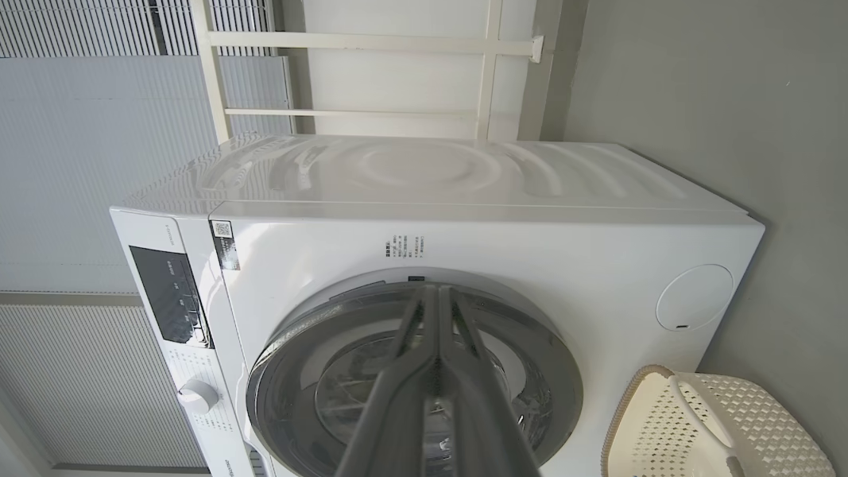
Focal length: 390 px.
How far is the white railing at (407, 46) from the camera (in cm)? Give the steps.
Physical size ≈ 88.9 cm
Edge pixels: (198, 46), (541, 46)
Size in pixels = 541 - 198 = 343 px
Distance = focal length × physical size / size in pixels = 390 × 88.9 / 343 = 101.1 cm
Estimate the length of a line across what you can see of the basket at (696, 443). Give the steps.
Physical size ≈ 25.6 cm
Edge pixels: (605, 443), (815, 443)
Size in pixels = 815 - 605 = 210 px
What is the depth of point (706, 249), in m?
0.45
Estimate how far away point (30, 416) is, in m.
1.71
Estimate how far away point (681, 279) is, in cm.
47.1
